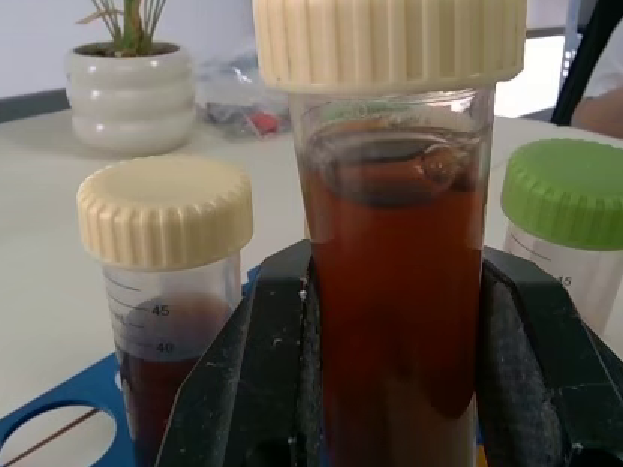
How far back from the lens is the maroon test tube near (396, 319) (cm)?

7.6

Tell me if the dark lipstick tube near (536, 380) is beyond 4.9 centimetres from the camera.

no dark lipstick tube in this image

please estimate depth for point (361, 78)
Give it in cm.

6.3

